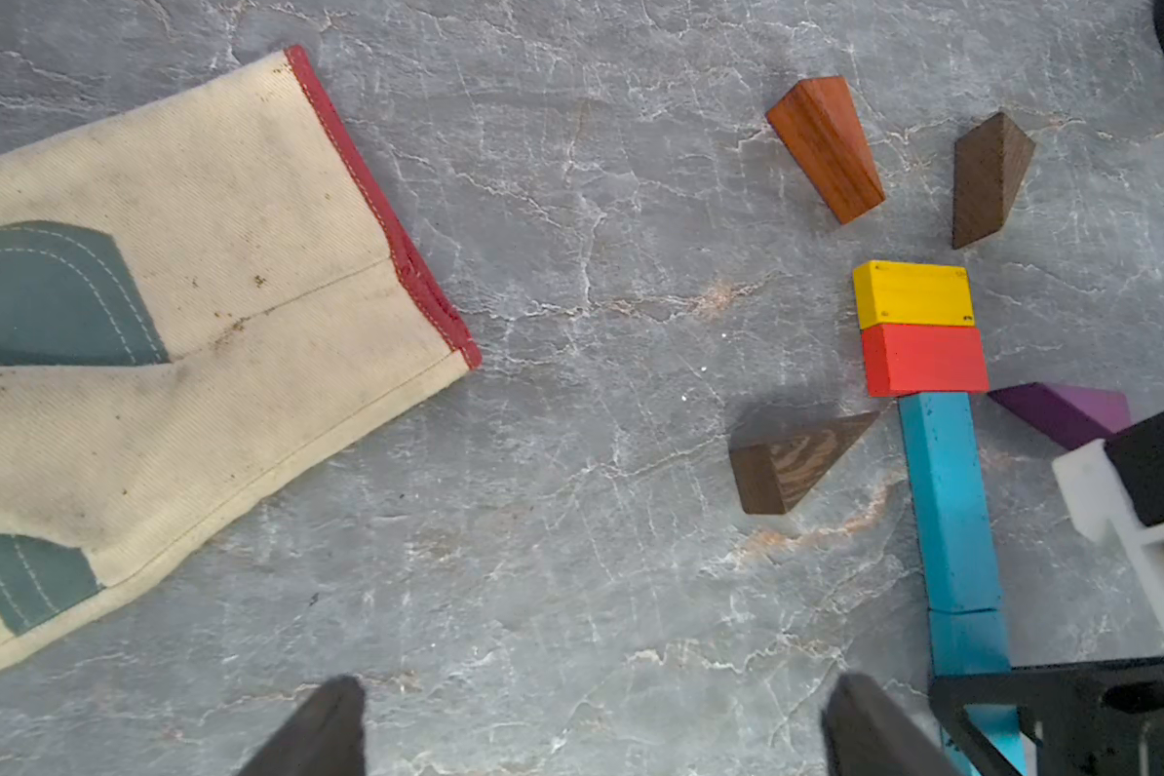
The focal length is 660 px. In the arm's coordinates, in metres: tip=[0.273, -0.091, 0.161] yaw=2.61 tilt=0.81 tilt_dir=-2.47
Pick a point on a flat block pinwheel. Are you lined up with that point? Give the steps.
Flat block pinwheel: at (923, 357)
Spot straight below the gripper: (437, 611)
Gap right in the picture ≈ 0.215 m
Gap up in the picture ≈ 0.098 m
Picture right, in the arm's axes = (cos(yaw), sin(yaw)) = (cos(2.61), sin(2.61)) = (-0.862, 0.507)
Picture up, in the arm's axes = (-sin(yaw), cos(yaw)) = (-0.507, -0.862)
Move = gap right * picture right + gap up * picture up = 0.215 * (-0.862, 0.507) + 0.098 * (-0.507, -0.862) = (-0.235, 0.025) m
Target = tip + move = (0.273, -0.091) + (-0.235, 0.025) = (0.038, -0.066) m
Length of the move = sqrt((-0.235)^2 + 0.025^2) = 0.236 m
Lined up (within 0.02 m)? 0.236 >= 0.02, so no
